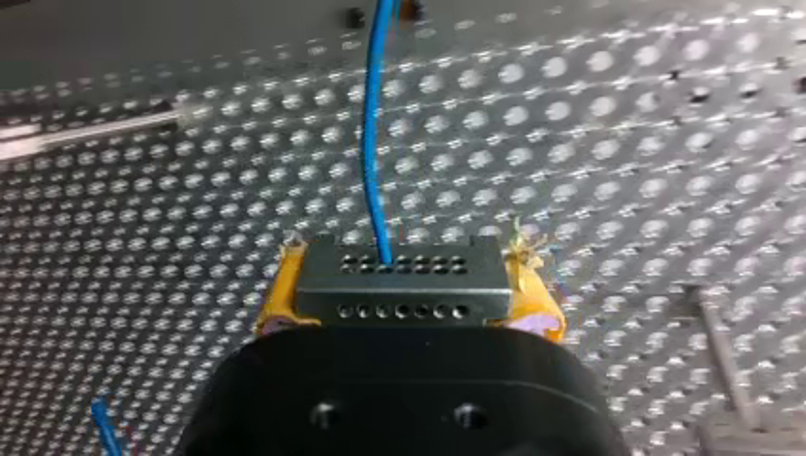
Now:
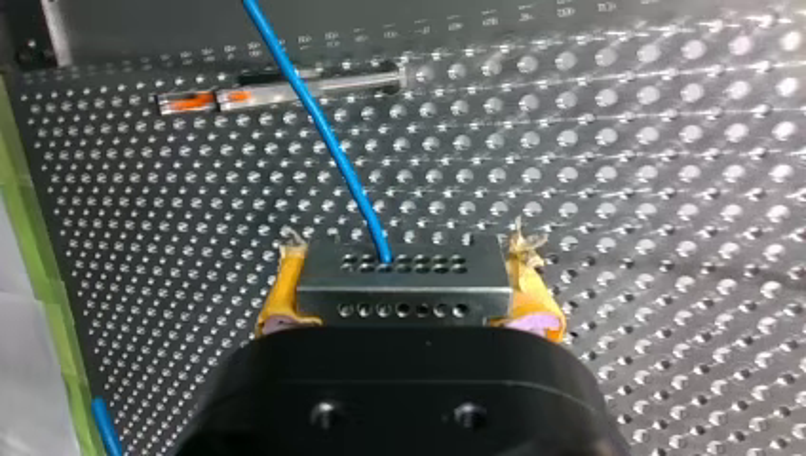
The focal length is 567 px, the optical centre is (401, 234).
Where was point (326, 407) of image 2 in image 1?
on the gripper
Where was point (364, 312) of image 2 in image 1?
moved
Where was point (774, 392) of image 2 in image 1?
hidden
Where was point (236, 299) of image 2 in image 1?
[69, 343]
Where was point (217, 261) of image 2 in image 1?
[44, 306]
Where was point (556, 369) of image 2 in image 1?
on the gripper
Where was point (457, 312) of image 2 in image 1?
moved
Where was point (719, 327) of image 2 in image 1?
hidden
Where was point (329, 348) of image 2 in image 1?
on the gripper
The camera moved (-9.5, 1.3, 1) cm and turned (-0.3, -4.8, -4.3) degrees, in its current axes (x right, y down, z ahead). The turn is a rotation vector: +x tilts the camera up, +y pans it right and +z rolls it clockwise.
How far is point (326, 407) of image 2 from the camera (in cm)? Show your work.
Match in image 1: it moves with the camera, so can't triangulate
Estimated depth ≈ 7.4 cm
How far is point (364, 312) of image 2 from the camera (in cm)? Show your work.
Match in image 1: it moved, so can't triangulate
Estimated depth ≈ 12.0 cm
